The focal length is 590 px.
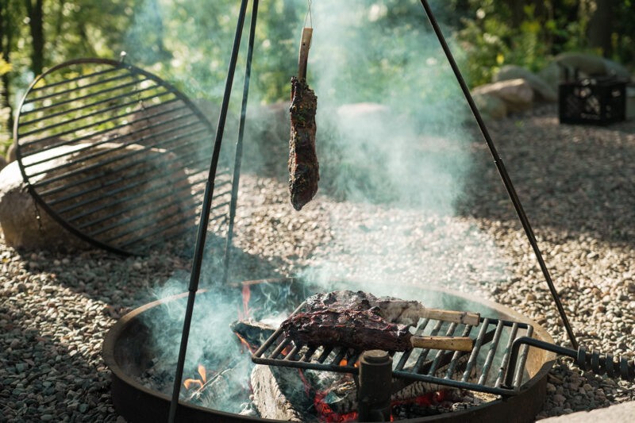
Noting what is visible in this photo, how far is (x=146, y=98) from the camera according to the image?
6.02 meters

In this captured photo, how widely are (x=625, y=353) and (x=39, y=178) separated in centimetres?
524

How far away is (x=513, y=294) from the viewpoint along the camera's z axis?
190 inches

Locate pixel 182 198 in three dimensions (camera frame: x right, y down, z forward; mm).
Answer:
(-1425, -134, 6227)

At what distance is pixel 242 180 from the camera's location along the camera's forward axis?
26.6ft

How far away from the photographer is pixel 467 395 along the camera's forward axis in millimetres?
3326

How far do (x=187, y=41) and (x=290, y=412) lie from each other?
12825 millimetres

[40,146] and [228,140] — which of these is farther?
[228,140]

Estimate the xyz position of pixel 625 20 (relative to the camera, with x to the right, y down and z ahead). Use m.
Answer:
(9.05, -5.63, 17.30)

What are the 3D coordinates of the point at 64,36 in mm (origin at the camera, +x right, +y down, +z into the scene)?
(-7061, -4877, 16422)

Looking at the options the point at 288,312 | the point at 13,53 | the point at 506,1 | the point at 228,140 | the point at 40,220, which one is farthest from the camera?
the point at 506,1

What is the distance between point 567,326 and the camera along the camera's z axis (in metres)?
3.58

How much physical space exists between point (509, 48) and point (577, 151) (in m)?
8.28

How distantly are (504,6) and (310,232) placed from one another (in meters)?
15.0

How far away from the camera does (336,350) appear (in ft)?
9.92

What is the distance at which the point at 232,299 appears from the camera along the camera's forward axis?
4.16 meters

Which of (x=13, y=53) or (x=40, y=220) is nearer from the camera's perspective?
(x=40, y=220)

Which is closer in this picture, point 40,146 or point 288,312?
point 288,312

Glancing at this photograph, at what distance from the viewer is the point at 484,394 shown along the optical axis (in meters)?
3.37

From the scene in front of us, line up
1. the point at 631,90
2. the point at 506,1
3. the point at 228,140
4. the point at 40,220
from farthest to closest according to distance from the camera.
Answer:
the point at 506,1 → the point at 631,90 → the point at 228,140 → the point at 40,220

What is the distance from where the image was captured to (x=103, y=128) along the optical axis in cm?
985

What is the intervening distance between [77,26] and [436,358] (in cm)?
1662

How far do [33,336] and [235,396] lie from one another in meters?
1.71
